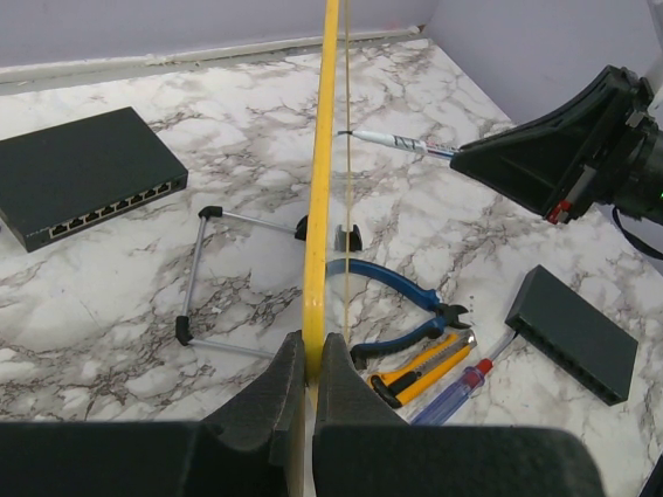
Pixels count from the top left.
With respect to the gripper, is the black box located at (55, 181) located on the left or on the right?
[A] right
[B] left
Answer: [B]
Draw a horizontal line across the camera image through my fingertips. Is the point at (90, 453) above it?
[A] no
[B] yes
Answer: [A]
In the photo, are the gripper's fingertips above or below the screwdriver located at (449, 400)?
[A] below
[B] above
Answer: [B]
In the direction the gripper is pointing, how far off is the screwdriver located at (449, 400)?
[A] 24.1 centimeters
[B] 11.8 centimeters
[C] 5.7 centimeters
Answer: [B]
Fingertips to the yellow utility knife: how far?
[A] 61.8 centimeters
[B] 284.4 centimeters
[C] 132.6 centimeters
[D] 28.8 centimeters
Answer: [D]
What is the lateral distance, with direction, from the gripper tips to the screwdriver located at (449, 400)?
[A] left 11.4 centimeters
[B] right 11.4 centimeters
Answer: [B]
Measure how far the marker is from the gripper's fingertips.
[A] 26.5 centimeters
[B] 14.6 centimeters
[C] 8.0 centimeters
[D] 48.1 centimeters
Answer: [A]
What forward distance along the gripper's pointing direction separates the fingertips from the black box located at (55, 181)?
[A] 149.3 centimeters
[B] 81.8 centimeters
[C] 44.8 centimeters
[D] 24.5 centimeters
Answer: [D]
